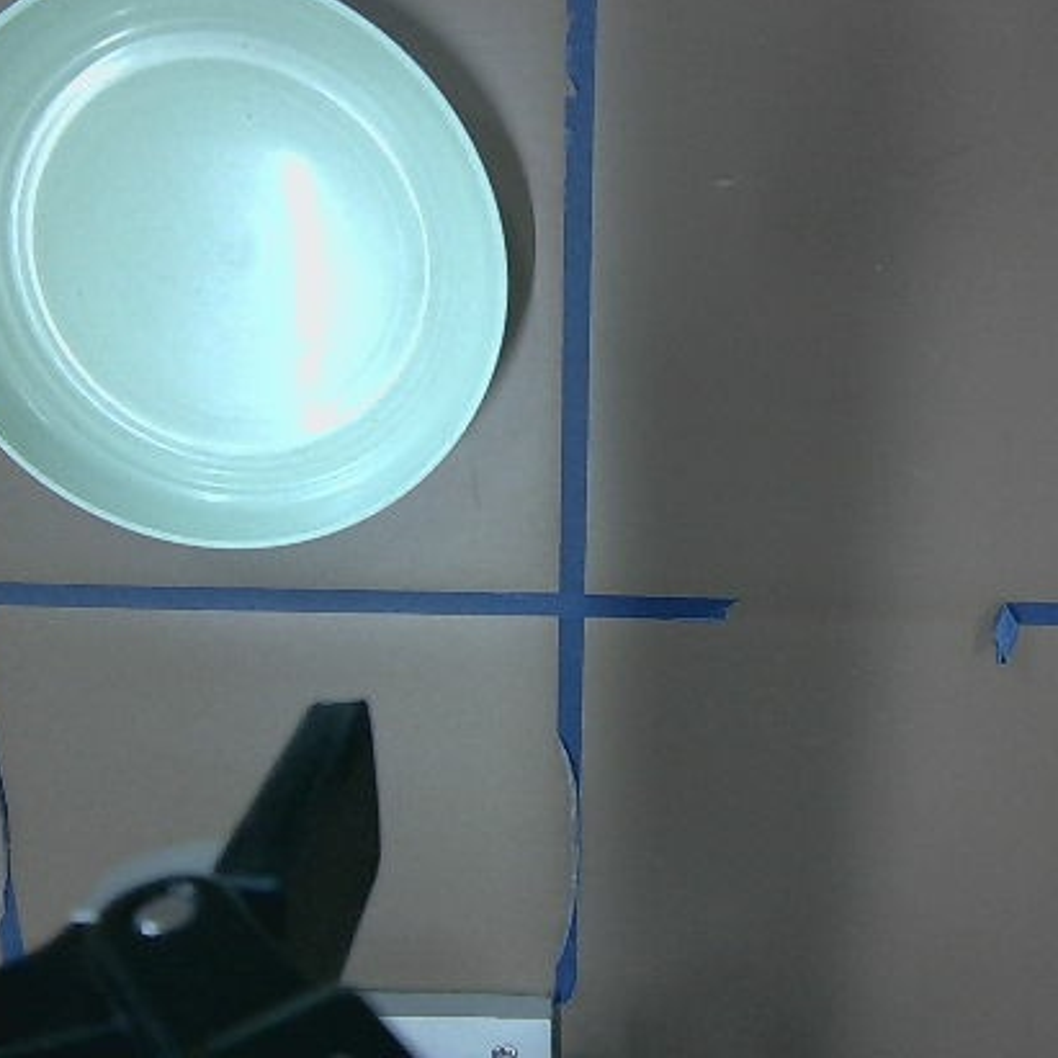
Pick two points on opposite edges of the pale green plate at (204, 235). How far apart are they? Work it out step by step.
Actual size: about 19.6 cm
Edge pixels: (7, 450), (402, 55)
Size in the image = sqrt((402 - 7)^2 + (450 - 55)^2) = 559 px
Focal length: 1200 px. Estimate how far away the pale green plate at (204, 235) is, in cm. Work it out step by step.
Distance from the camera = focal length * actual size / size in the image = 1200 * 19.6 / 559 = 42.1 cm
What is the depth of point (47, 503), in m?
0.45
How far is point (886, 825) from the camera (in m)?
0.50
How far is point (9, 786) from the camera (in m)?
0.49
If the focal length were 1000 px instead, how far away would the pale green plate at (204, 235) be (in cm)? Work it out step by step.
Distance from the camera = focal length * actual size / size in the image = 1000 * 19.6 / 559 = 35.1 cm
